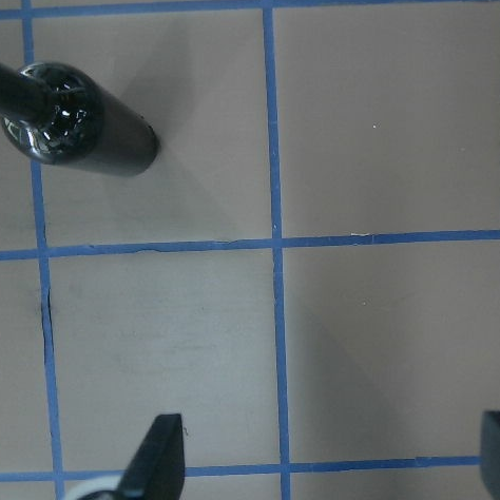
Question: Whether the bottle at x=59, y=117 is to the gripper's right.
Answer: no

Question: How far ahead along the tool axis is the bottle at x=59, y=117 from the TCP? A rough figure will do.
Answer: 0.17m

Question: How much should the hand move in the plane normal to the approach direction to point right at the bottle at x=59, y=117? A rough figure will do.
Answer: left 0.16m and up 0.13m

